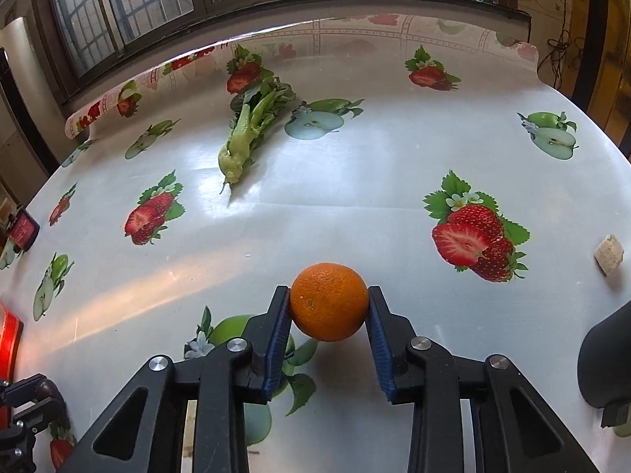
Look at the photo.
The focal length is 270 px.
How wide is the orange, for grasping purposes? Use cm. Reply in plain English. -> Approximately 3.3 cm.
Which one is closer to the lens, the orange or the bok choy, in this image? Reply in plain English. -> Should be the orange.
